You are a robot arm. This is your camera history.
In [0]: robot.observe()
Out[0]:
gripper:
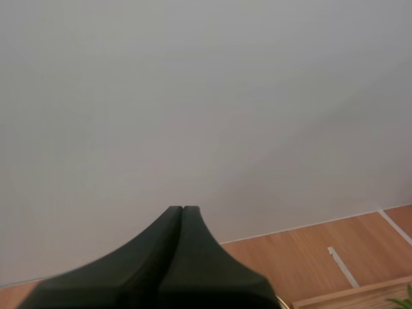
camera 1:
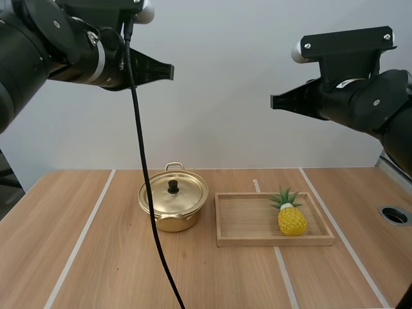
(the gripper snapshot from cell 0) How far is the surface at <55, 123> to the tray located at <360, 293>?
roughly 52.1 cm

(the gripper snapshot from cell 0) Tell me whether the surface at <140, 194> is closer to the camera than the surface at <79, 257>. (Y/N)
Y

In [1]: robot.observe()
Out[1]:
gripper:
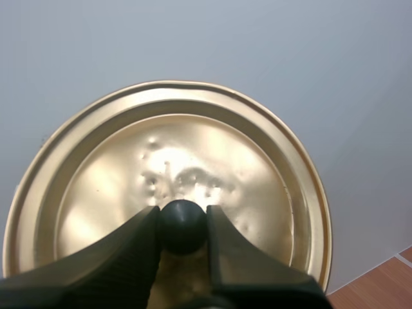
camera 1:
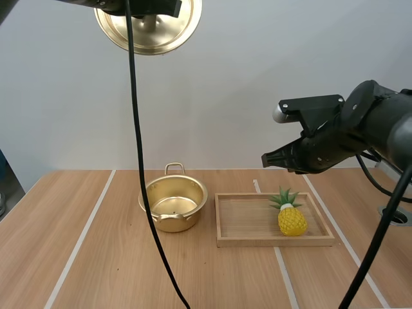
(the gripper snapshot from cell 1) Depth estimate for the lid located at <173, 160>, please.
roughly 14.5 cm

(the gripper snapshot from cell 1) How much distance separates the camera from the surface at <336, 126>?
roughly 39.7 cm

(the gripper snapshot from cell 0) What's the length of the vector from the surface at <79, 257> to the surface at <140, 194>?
roughly 19.3 cm

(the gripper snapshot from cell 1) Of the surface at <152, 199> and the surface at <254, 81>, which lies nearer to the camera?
the surface at <152, 199>

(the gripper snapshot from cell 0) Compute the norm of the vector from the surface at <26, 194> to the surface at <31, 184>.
roughly 2.1 cm

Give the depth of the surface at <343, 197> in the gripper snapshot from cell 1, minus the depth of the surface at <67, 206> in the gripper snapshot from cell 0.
7.5 cm

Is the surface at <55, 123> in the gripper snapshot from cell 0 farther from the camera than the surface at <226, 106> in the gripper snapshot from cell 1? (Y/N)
Y

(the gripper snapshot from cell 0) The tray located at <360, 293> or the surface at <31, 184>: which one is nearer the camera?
the surface at <31, 184>

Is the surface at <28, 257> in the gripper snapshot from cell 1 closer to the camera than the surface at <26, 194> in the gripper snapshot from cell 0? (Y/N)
Y

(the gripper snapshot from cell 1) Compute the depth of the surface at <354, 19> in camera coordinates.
roughly 34.6 cm

